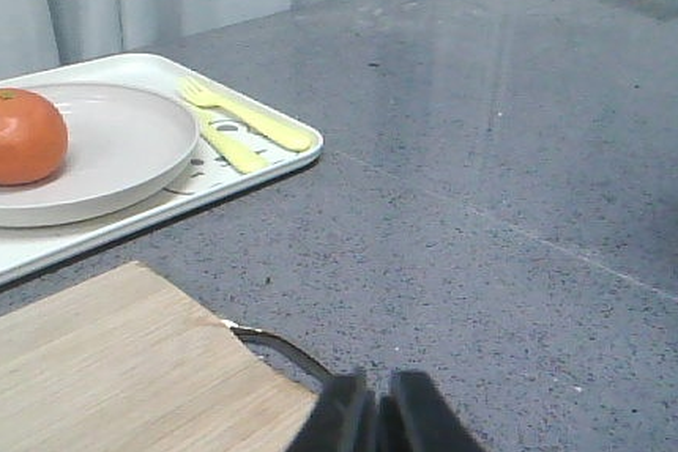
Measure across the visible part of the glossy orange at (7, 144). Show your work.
Physical size ≈ 6.3 cm
Edge pixels: (7, 88), (7, 185)
Apparent size = 185 - 88 = 97 px
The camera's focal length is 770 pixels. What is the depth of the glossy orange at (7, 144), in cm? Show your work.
Distance = focal length · physical size / apparent size = 770 · 6.3 / 97 = 50.0 cm
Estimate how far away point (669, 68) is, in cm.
79.5
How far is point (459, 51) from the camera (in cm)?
81.7
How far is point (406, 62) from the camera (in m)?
0.782
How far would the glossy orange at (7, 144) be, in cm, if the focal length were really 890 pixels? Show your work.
Distance = focal length · physical size / apparent size = 890 · 6.3 / 97 = 57.8 cm
